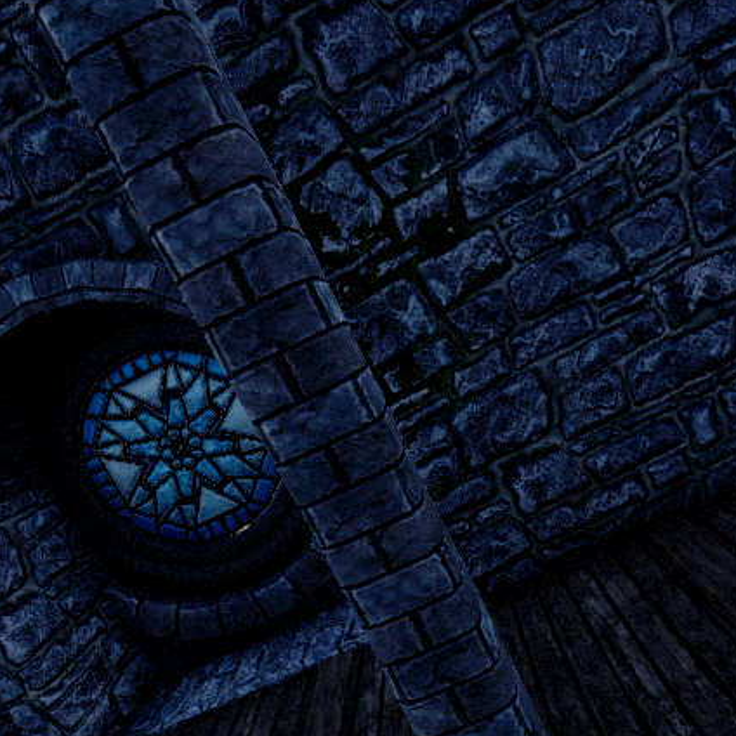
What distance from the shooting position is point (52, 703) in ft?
15.5

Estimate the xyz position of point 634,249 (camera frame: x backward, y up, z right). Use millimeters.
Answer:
(-4198, 897, 2053)

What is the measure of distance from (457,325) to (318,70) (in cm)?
208

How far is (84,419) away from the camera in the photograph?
5.88 metres

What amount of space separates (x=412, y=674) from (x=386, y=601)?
0.28 meters

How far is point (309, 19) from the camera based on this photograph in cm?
424

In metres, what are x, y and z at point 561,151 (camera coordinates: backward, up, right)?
(-4.18, 1.58, 1.45)

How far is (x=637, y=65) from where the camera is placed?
4077mm

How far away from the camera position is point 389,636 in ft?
5.70

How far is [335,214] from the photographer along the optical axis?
4.36 meters

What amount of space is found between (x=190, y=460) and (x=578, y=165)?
452 cm

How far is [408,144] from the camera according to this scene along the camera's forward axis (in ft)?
14.0

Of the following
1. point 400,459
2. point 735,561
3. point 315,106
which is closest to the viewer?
point 400,459

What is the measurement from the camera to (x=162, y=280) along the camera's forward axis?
174 inches

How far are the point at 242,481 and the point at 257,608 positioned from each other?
1.32 m

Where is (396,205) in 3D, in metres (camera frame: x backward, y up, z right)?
(-4.31, 1.20, 0.24)

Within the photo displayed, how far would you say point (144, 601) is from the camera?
5.77 metres

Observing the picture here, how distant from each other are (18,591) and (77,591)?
25.7 inches

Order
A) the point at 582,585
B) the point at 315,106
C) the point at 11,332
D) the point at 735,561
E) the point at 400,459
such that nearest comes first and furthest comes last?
1. the point at 400,459
2. the point at 735,561
3. the point at 582,585
4. the point at 315,106
5. the point at 11,332

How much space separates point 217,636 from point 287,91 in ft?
16.9

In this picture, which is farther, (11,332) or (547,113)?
(11,332)

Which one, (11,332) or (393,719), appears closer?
(393,719)

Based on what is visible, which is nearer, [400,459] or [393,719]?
[400,459]
